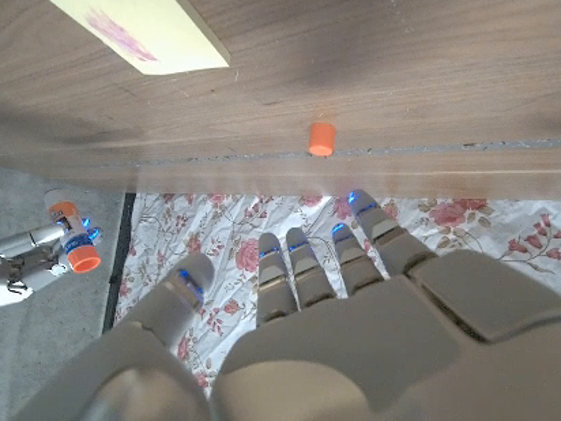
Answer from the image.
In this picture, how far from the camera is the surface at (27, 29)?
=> Depth: 24.4 centimetres.
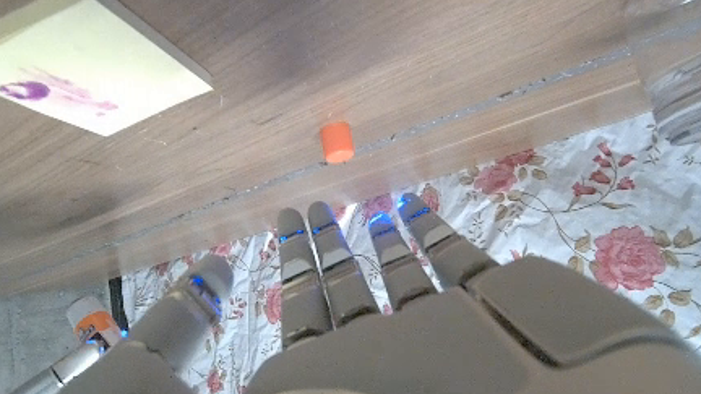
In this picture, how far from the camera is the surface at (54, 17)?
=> Depth: 14.5 centimetres.
